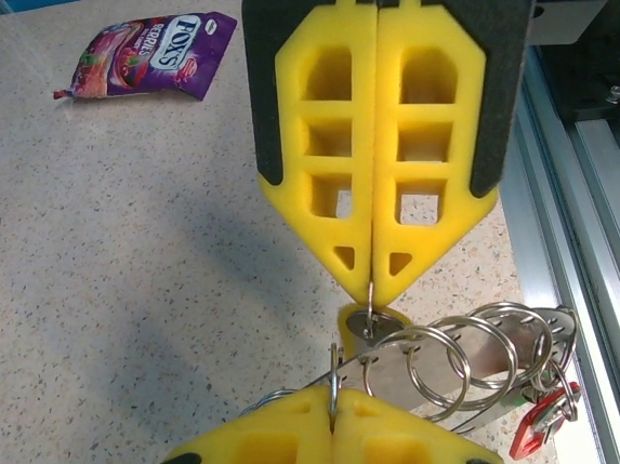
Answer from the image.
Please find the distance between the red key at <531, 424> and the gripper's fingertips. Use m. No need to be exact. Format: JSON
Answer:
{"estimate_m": 0.09}
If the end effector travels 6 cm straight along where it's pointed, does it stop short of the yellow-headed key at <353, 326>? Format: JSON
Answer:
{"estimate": false}
